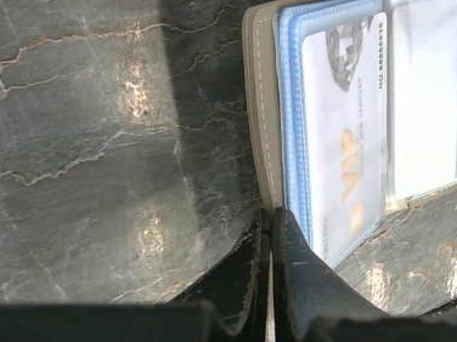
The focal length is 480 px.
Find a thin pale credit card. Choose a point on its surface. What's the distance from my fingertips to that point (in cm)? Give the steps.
Where the fingertips would meet: pixel (271, 225), depth: about 14.9 cm
Thin pale credit card: pixel (345, 63), depth: about 16.2 cm
Ahead = object depth - fingertip depth = 16.2 - 14.9 = 1.3 cm
Right of the fingertips: about 2.5 cm
Down from the fingertips: about -5.3 cm
Straight-line distance = sqrt(ahead^2 + right^2 + down^2) = sqrt(1.3^2 + 2.5^2 + (-5.3)^2) = 6.0 cm
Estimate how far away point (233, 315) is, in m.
0.074
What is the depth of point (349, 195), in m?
0.180
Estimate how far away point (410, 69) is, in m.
0.194
